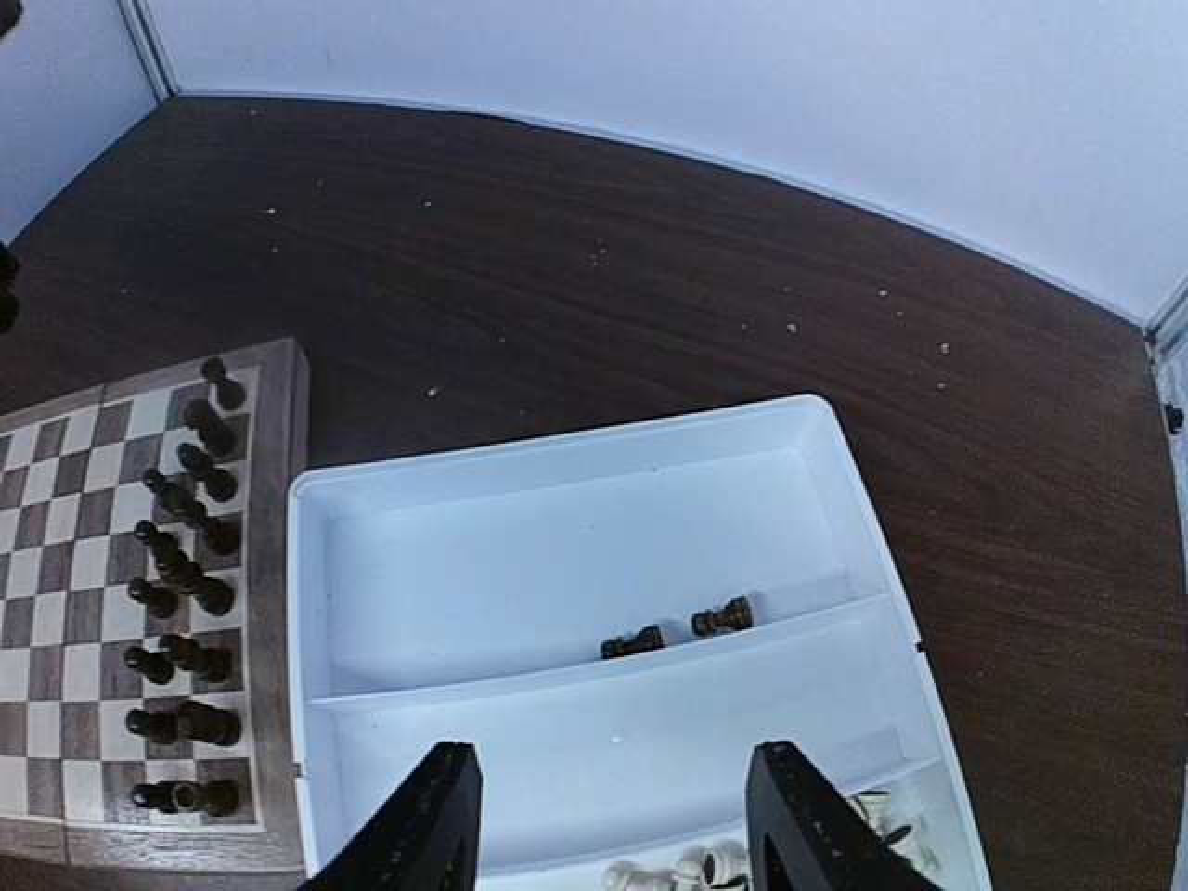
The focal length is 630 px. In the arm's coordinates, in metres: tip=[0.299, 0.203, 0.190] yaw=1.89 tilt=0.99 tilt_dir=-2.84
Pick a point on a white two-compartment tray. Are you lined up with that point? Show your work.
White two-compartment tray: at (464, 580)
Spot straight below the gripper: (604, 794)
Gap right in the image ≈ -0.066 m
Gap up in the image ≈ 0.100 m
Image right, in the arm's axes = (cos(yaw), sin(yaw)) = (cos(1.89), sin(1.89)) = (-0.314, 0.949)
Image up, in the arm's axes = (-sin(yaw), cos(yaw)) = (-0.949, -0.314)
Move = gap right × image right + gap up × image up = -0.066 × (-0.314, 0.949) + 0.100 × (-0.949, -0.314) = (-0.074, -0.094) m
Goal = tip + move = (0.299, 0.203) + (-0.074, -0.094) = (0.225, 0.109) m
Distance to move = √((-0.074)² + (-0.094)²) = 0.120 m
Lined up (within 0.02 m)? 0.120 ≥ 0.02, so no
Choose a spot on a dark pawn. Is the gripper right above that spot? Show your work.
Dark pawn: at (145, 663)
Spot straight below the gripper: (604, 794)
Gap right in the image ≈ -0.206 m
Gap up in the image ≈ 0.033 m
Image right, in the arm's axes = (cos(yaw), sin(yaw)) = (cos(1.89), sin(1.89)) = (-0.314, 0.949)
Image up, in the arm's axes = (-sin(yaw), cos(yaw)) = (-0.949, -0.314)
Move = gap right × image right + gap up × image up = -0.206 × (-0.314, 0.949) + 0.033 × (-0.949, -0.314) = (0.033, -0.206) m
Goal = tip + move = (0.299, 0.203) + (0.033, -0.206) = (0.332, -0.003) m
Distance to move = √(0.033² + (-0.206)²) = 0.209 m
Lined up (within 0.02 m)? 0.209 ≥ 0.02, so no
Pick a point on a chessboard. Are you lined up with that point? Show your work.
Chessboard: at (77, 453)
Spot straight below the gripper: (604, 794)
Gap right in the image ≈ -0.322 m
Gap up in the image ≈ 0.153 m
Image right, in the arm's axes = (cos(yaw), sin(yaw)) = (cos(1.89), sin(1.89)) = (-0.314, 0.949)
Image up, in the arm's axes = (-sin(yaw), cos(yaw)) = (-0.949, -0.314)
Move = gap right × image right + gap up × image up = -0.322 × (-0.314, 0.949) + 0.153 × (-0.949, -0.314) = (-0.044, -0.354) m
Goal = tip + move = (0.299, 0.203) + (-0.044, -0.354) = (0.255, -0.151) m
Distance to move = √((-0.044)² + (-0.354)²) = 0.357 m
Lined up (within 0.02 m)? 0.357 ≥ 0.02, so no
